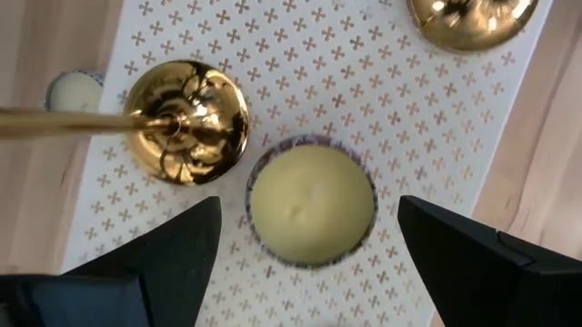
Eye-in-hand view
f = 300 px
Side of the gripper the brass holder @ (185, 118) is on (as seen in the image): left
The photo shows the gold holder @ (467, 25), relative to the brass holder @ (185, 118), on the right.
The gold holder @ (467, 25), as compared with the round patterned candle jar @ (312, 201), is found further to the right in the image.
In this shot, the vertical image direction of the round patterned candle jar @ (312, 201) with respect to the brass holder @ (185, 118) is down.
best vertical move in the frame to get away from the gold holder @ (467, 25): down
